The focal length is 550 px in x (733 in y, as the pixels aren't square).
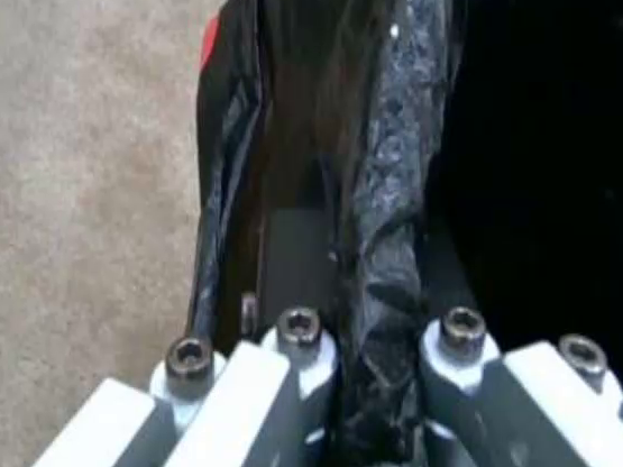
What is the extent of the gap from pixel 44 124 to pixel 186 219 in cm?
15.5

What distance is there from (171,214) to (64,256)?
0.107 metres

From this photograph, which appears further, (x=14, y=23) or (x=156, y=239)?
(x=14, y=23)

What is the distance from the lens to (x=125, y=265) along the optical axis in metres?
0.487

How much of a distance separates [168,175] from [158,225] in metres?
0.053

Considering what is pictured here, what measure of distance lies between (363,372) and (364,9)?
5.6cm

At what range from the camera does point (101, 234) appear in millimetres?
492

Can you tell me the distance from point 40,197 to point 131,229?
0.269 feet

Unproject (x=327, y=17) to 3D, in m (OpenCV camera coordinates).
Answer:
(0.004, -0.038, 0.127)

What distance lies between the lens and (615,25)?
176mm

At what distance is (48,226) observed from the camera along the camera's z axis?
47.3 centimetres

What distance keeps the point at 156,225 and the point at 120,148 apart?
79 mm

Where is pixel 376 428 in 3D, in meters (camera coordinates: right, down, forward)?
(0.011, 0.024, 0.091)

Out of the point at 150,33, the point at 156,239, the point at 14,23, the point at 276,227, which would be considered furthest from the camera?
the point at 150,33

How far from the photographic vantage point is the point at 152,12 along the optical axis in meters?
0.683

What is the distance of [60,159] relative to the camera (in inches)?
20.17

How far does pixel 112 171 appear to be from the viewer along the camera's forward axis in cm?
53.4

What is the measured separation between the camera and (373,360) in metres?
0.091

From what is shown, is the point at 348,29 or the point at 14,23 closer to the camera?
the point at 348,29

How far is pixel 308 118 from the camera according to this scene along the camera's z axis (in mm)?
129

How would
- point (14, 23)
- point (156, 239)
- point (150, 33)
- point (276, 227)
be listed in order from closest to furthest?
point (276, 227) < point (156, 239) < point (14, 23) < point (150, 33)

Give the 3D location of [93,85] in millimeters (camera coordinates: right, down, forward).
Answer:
(-233, -119, 579)
